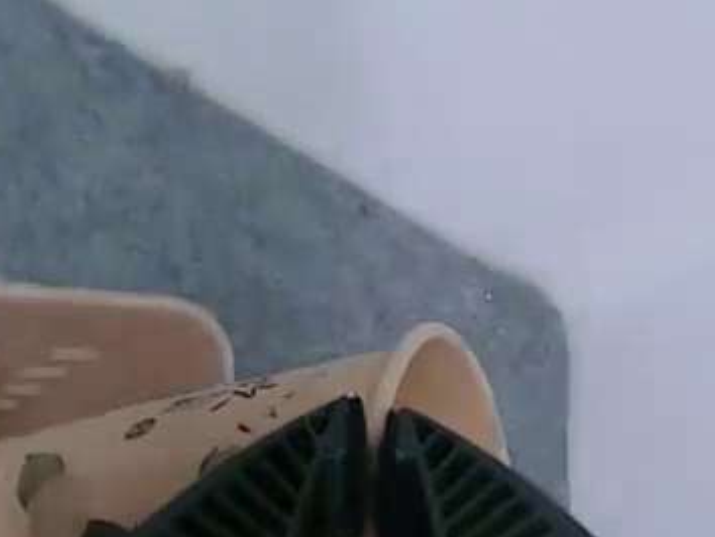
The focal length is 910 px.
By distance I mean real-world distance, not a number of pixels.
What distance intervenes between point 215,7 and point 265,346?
17.8 cm

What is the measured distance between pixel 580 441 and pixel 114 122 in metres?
0.35

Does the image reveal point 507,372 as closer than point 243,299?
No

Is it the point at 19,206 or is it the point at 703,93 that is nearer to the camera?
the point at 19,206

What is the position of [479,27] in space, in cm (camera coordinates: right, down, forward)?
(6.4, -12.7, 47.4)

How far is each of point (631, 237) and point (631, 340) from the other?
7.0 cm

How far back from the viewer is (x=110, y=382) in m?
0.27

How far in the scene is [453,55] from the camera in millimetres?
492

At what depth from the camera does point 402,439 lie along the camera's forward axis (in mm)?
123

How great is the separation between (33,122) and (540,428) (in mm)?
344

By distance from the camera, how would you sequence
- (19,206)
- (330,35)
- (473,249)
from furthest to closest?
(473,249)
(330,35)
(19,206)

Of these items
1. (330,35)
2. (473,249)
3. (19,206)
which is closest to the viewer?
(19,206)

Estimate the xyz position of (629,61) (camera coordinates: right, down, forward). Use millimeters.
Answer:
(147, -112, 480)

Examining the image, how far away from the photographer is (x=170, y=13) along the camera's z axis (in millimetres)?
482

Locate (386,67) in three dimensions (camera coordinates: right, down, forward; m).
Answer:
(0.016, -0.111, 0.504)

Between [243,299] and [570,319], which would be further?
[570,319]

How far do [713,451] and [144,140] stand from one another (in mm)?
362

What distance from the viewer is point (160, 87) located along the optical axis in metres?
0.47

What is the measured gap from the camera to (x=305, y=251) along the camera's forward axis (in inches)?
19.53

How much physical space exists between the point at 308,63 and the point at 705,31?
21.3 cm

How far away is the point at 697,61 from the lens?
1.553 ft

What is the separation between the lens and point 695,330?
56.2 cm

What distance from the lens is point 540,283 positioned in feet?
2.09
